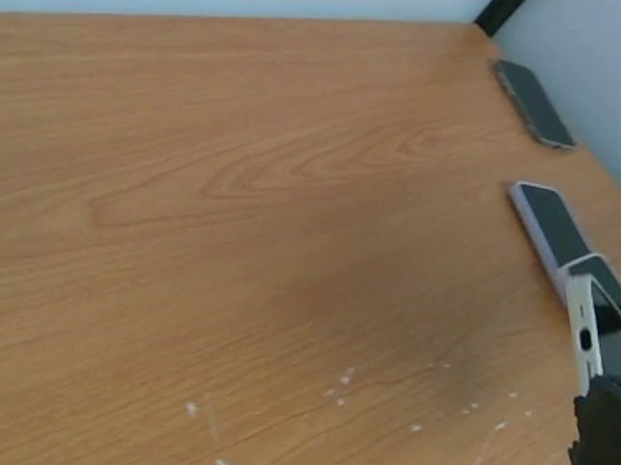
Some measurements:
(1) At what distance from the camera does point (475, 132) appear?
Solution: approximately 0.746 metres
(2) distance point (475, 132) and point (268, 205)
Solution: approximately 0.337 metres
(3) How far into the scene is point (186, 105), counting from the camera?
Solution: approximately 0.529 metres
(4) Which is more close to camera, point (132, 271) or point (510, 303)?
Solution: point (132, 271)
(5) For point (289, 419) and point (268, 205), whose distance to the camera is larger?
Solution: point (268, 205)
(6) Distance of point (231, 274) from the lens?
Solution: approximately 0.453 metres
